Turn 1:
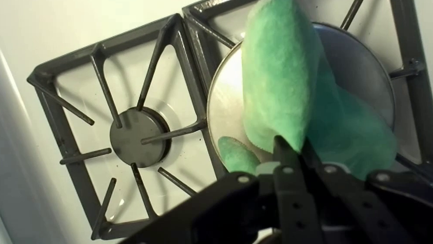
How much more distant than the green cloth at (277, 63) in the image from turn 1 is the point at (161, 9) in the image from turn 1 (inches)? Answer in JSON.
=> {"result_in": 9.2}
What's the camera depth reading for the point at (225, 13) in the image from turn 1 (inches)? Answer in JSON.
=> {"result_in": 14.5}
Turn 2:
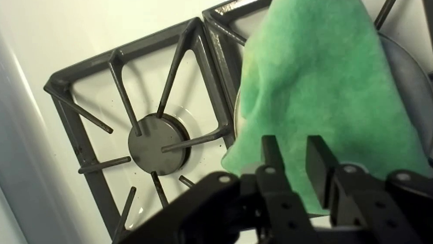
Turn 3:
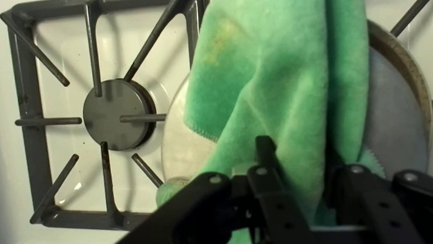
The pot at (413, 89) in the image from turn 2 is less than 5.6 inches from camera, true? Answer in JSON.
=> {"result": false}
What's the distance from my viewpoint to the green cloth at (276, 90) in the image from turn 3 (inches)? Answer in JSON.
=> {"result_in": 5.7}
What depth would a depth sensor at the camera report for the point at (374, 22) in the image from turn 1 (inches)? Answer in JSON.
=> {"result_in": 12.8}
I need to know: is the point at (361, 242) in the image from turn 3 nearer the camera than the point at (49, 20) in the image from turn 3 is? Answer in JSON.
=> {"result": true}
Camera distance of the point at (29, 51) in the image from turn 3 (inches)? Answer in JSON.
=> {"result_in": 15.3}
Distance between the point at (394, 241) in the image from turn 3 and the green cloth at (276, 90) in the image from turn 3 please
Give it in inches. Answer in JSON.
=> {"result_in": 3.2}
